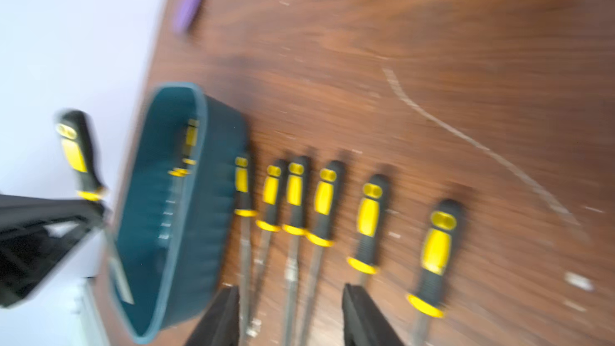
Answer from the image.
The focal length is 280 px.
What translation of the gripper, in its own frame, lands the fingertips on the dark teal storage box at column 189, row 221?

Left by 89 millimetres, then down by 93 millimetres, then forward by 147 millimetres

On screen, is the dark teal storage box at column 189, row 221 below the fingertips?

No

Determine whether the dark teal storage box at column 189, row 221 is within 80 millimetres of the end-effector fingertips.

No

